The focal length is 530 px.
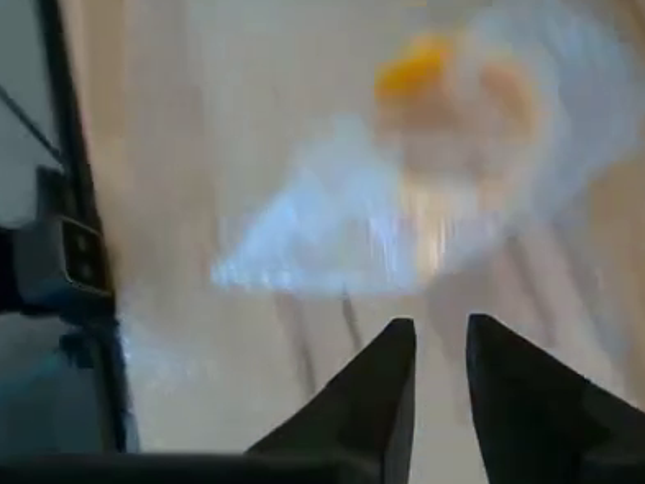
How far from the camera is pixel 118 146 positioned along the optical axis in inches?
14.40

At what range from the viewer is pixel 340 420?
6.3cm

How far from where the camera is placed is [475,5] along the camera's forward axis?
0.358 meters

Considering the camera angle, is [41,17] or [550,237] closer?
[550,237]

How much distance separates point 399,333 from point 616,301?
24.3cm

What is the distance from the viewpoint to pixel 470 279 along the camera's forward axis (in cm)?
29.9

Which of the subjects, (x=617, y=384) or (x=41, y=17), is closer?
(x=617, y=384)

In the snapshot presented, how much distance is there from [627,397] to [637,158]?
146mm

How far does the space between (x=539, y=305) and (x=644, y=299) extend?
2.39 inches

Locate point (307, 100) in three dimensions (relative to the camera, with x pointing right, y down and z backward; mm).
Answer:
(-8, -92, -354)

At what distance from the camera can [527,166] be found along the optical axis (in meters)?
0.315

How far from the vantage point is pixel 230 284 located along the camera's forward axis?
321 millimetres

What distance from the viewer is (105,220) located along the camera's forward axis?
1.144 feet

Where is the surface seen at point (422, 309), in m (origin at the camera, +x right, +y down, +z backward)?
(0.057, 0.038, -0.297)

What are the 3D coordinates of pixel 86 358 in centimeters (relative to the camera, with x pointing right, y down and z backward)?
(-13.3, 6.7, -32.5)

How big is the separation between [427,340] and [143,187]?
200mm

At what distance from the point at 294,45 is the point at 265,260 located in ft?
0.504

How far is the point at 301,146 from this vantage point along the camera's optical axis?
0.344m

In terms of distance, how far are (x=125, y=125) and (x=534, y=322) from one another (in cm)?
28.7

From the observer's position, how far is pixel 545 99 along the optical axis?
0.327m
